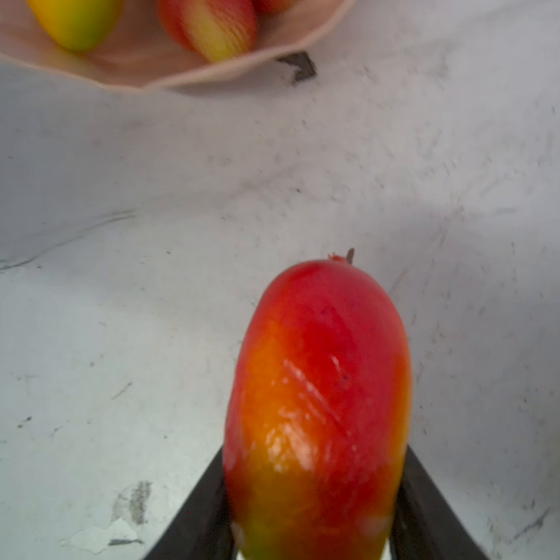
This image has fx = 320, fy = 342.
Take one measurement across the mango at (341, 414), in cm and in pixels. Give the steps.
Actual size ≈ 4.0 cm
Edge pixels: (228, 406), (409, 420)
Size in the image = √((409 - 228)² + (420 - 406)²) = 182 px
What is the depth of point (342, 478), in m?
0.061
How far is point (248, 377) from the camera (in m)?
0.070
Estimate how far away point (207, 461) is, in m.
0.158
